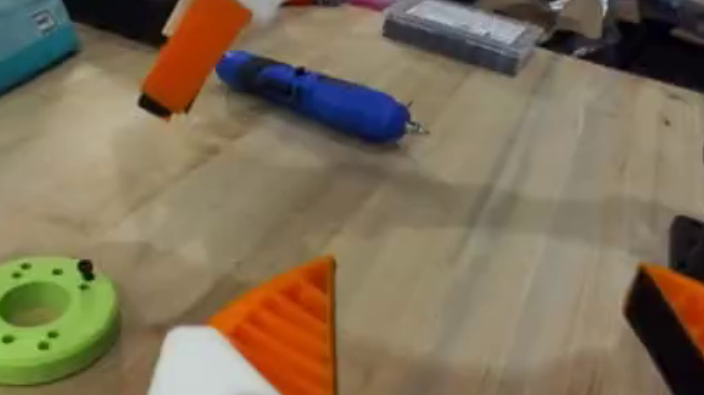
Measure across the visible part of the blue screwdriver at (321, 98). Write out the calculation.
Physical span ≈ 4.2 cm
Edges: (314, 120), (329, 77)
Span in the image = √((329 - 314)² + (120 - 77)²) = 46 px
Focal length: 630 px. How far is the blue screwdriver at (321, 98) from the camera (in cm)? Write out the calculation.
Depth = focal length · physical span / span in the image = 630 · 4.2 / 46 = 57.5 cm
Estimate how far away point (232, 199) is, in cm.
50.0
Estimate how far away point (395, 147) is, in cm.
61.1
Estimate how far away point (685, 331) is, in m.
0.139
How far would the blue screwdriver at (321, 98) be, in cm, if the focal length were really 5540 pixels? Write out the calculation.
Depth = focal length · physical span / span in the image = 5540 · 4.2 / 46 = 505.8 cm
